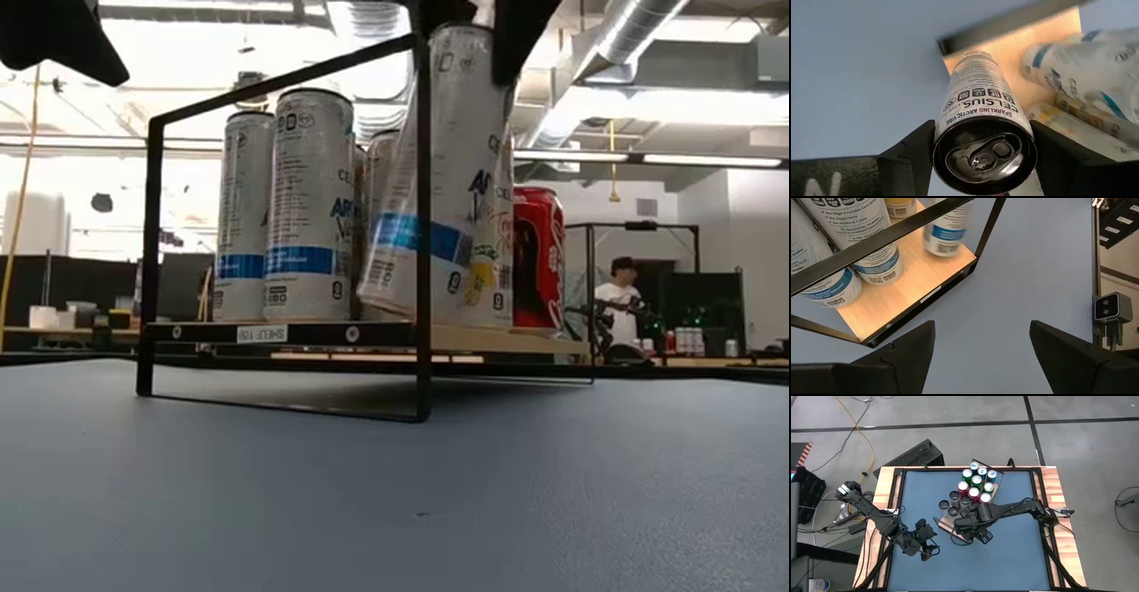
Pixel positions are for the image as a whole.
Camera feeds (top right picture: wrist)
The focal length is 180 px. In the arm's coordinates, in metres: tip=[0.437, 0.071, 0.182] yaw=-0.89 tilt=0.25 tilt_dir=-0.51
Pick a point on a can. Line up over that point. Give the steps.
Can: at (982, 130)
Where the gripper would land: (984, 129)
Gap right in the picture: about -0.010 m
Gap up in the picture: about 0.010 m
Picture right, in the arm's axes = (cos(yaw), sin(yaw)) = (cos(-0.89), sin(-0.89)) = (0.629, -0.777)
Picture up, in the arm's axes = (-sin(yaw), cos(yaw)) = (0.777, 0.629)
Move = gap right * picture right + gap up * picture up = -0.010 * (0.629, -0.777) + 0.010 * (0.777, 0.629) = (0.001, 0.014) m
Target = tip + move = (0.437, 0.071) + (0.001, 0.014) = (0.438, 0.085) m
Length of the move = sqrt(0.001^2 + 0.014^2) = 0.014 m
Lined up before the move (within 0.02 m)? 0.014 < 0.02, so yes
